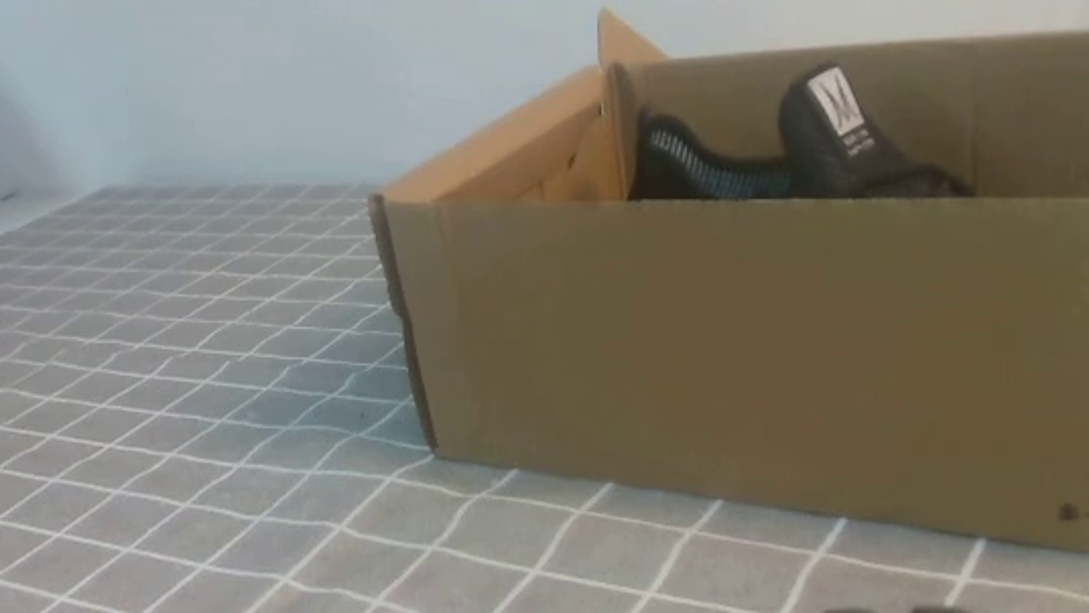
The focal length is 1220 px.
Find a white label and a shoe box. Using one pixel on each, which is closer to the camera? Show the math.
White label: at (829, 88), depth ≈ 53.3 cm
Shoe box: at (842, 358), depth ≈ 42.2 cm
Compare the depths: 42.2 < 53.3
Closer: shoe box
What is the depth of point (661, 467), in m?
0.495
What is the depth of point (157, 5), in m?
1.065
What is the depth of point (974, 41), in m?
0.537
